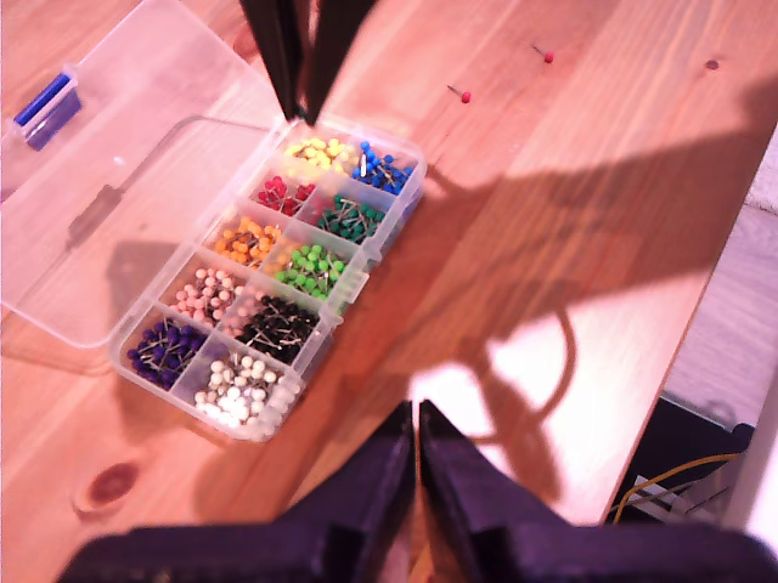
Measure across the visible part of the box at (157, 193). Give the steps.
Physical size ~ 12.6 cm
Opposite edges: (27, 114), (346, 308)
Size in the image = sqrt((346 - 27)**2 + (308 - 114)**2) = 373 px
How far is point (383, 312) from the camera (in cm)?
20.4
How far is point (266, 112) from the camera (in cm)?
25.4
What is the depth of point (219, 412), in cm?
18.4
